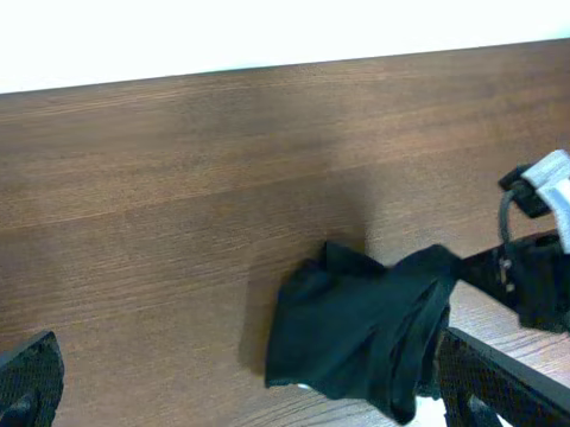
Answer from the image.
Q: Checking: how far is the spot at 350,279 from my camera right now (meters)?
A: 0.423 meters, roughly.
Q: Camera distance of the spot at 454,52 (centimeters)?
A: Approximately 58.1 centimeters.
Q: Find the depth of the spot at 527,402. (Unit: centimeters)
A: 6.9 centimeters.
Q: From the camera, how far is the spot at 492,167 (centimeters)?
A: Its depth is about 55.5 centimeters.
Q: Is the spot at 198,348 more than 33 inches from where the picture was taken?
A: no
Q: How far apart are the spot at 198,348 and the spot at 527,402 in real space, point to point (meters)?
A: 0.359 meters or so.
